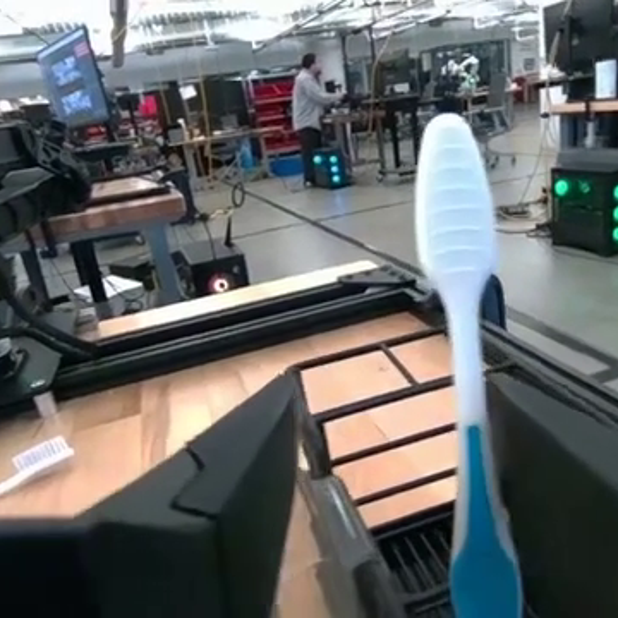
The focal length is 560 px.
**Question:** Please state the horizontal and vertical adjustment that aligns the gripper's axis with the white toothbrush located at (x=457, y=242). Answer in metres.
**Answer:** Right: 0.012 metres / up: 0.027 metres.

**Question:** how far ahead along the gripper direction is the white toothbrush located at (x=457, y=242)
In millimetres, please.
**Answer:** 16 millimetres.

